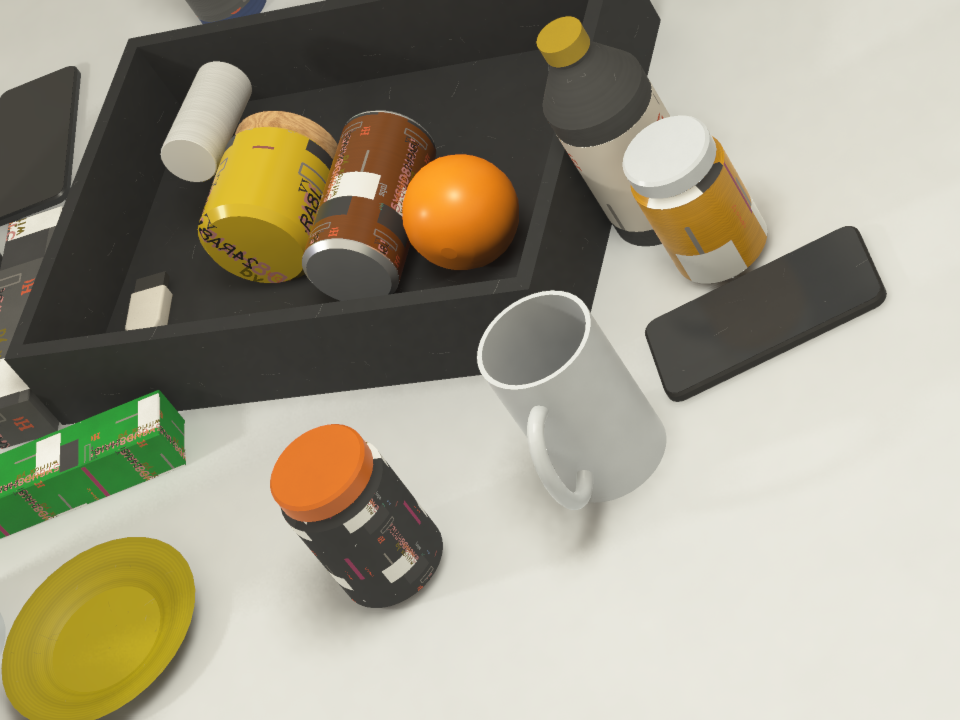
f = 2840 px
please estimate depth for the spot at (x=105, y=603)
No need to be exact. -> Roughly 1.8 meters
What's the camera's distance to the plate @ (x=98, y=630)? No need to be exact. -> Roughly 1.8 meters
is the mug @ (x=574, y=406) closer than 1 meter to the camera -> No
Estimate the distance from the camera to the spot at (x=437, y=127). No need to be exact. -> Roughly 2.0 meters
quick check: the spot at (x=156, y=706) or the spot at (x=1, y=97) closer to cam? -> The spot at (x=156, y=706)
What's the camera depth reading for the spot at (x=576, y=198)? No need to be exact. -> Roughly 1.8 meters
quick check: the cylinder @ (x=206, y=121) or the spot at (x=577, y=393) closer to cam? -> The spot at (x=577, y=393)
